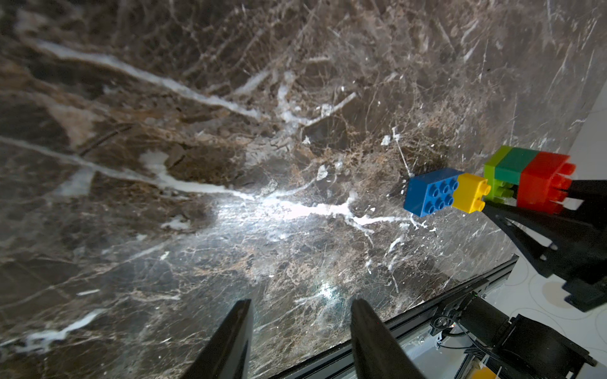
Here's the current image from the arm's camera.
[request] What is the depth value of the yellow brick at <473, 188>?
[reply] That's 0.201 m.
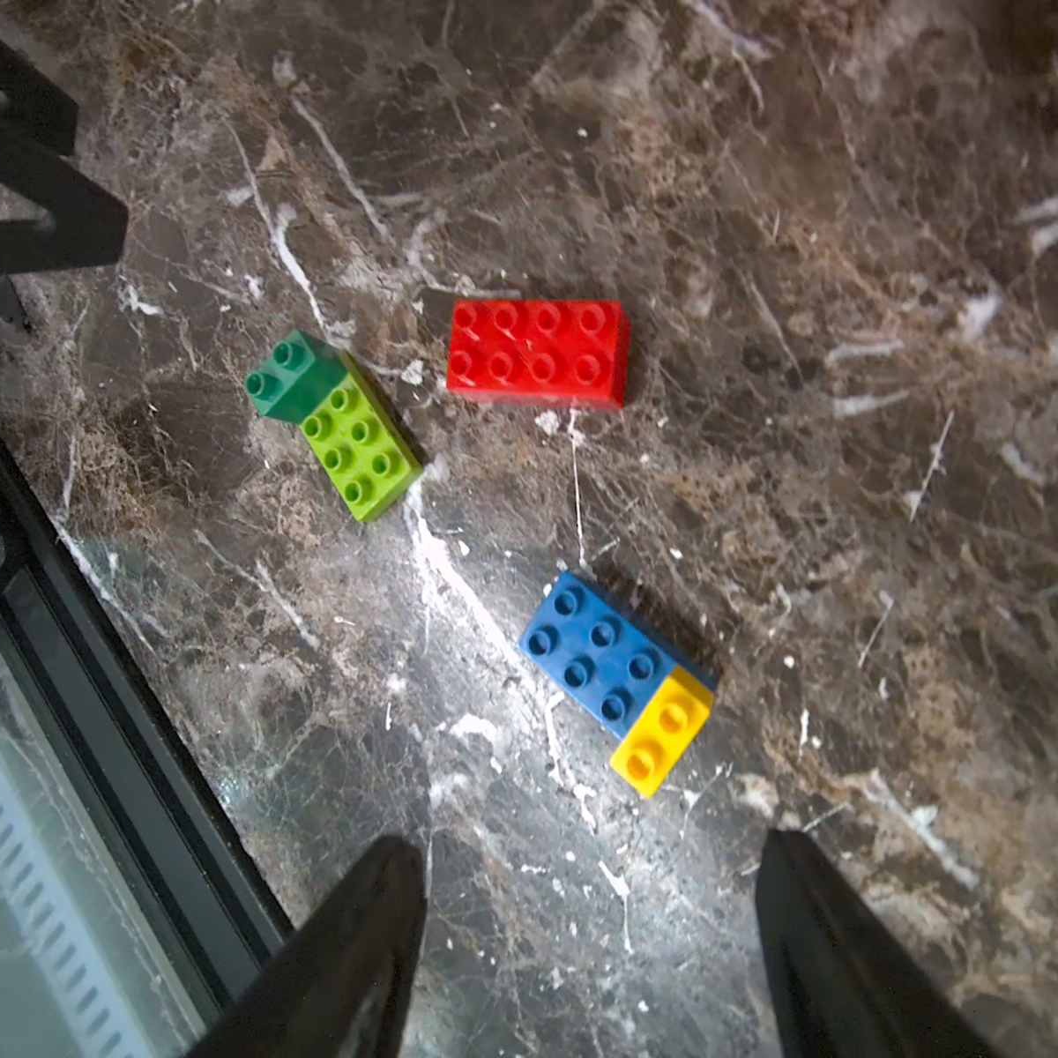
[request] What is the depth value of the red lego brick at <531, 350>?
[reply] That's 0.212 m.
